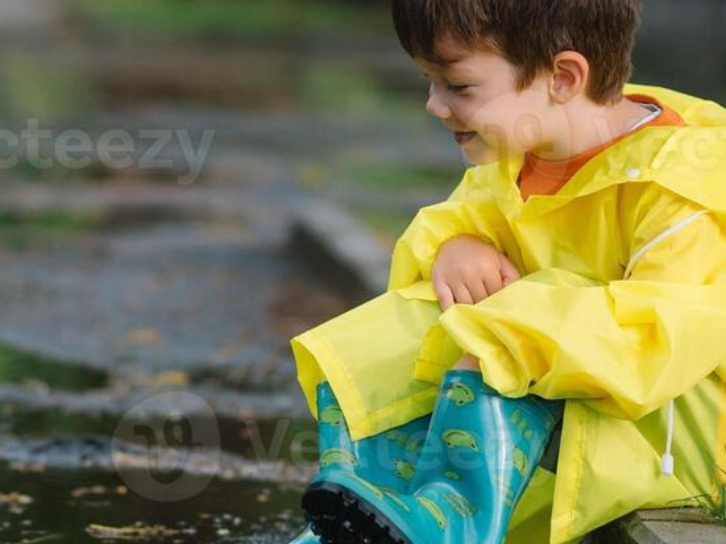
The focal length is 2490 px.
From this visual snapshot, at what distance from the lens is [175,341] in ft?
24.1

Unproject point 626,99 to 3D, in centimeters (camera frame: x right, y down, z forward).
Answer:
(47, -31, 442)

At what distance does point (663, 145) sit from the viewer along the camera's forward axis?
415 cm

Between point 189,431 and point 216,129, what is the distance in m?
8.93

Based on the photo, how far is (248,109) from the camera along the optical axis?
1624 cm

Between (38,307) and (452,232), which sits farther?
(38,307)

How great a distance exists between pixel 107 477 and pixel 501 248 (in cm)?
134

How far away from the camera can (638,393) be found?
3876 millimetres

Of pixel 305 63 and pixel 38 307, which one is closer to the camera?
pixel 38 307

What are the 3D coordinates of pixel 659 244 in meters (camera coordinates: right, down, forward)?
(0.47, -0.04, 4.01)

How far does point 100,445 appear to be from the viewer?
5.73 m

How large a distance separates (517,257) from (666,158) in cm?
40

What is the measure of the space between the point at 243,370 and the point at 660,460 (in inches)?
112

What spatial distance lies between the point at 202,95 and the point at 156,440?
11.8 meters

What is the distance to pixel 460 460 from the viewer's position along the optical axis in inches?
156

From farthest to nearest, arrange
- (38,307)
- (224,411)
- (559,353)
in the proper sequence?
(38,307), (224,411), (559,353)

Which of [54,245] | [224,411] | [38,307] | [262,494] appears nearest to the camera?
[262,494]

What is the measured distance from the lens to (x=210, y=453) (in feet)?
18.7

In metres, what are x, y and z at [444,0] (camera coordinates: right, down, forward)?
(0.14, -0.46, 4.18)

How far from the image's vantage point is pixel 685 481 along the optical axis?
4210 mm

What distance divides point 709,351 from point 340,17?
944 inches

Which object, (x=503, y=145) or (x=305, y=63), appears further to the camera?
(x=305, y=63)

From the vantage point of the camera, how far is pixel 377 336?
416 cm
